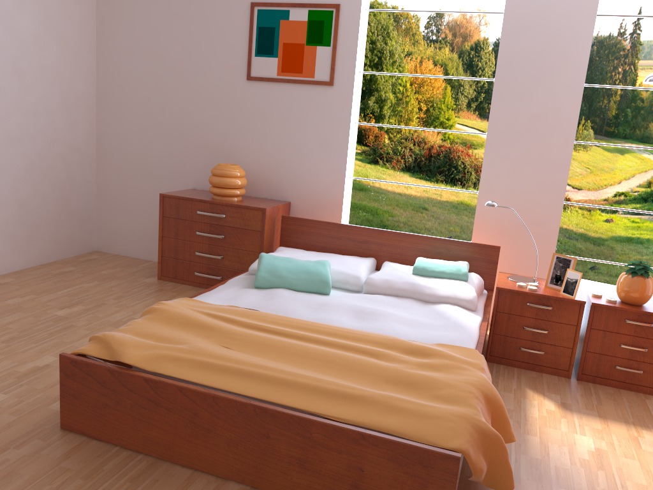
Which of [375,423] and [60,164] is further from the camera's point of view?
[60,164]

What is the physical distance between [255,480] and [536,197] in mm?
2499

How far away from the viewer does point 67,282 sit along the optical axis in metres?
3.79

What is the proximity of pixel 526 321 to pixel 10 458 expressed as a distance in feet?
7.85

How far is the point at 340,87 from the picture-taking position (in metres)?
3.79

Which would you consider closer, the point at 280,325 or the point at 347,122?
the point at 280,325

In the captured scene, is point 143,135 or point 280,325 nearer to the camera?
point 280,325

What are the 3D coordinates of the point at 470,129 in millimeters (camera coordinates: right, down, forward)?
(1421, -1132, 5563)

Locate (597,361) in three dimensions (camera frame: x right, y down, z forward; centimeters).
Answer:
(139, 60, 289)

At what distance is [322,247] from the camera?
376 centimetres

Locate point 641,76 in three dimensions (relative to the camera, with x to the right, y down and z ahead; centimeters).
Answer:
(272, -145, 488)

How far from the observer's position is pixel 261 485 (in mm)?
1843

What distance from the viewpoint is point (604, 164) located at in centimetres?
512

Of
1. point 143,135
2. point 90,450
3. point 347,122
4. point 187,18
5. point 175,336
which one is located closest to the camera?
point 90,450

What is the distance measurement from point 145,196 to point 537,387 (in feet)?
10.4

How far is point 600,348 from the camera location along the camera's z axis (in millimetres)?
2879

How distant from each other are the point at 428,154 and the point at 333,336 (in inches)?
148

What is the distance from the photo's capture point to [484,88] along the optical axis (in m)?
5.46

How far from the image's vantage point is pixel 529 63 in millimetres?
3393

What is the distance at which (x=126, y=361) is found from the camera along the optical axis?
196cm

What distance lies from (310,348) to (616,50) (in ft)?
14.3

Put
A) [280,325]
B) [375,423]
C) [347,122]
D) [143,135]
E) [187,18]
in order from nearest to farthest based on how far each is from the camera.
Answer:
1. [375,423]
2. [280,325]
3. [347,122]
4. [187,18]
5. [143,135]

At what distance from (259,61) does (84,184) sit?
1727 mm
